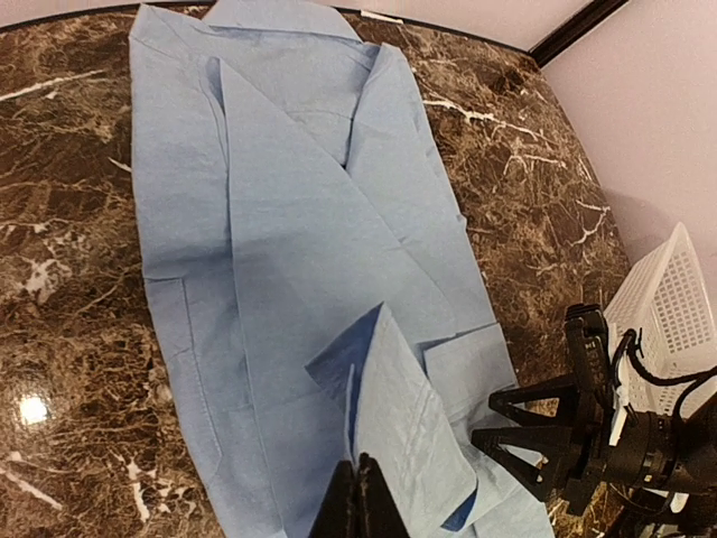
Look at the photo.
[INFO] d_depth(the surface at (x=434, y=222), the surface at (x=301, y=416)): 3.5 inches
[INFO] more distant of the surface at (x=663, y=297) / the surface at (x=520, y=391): The surface at (x=663, y=297)
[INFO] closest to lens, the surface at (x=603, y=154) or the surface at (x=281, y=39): The surface at (x=281, y=39)
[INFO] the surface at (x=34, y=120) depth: 8.0 inches
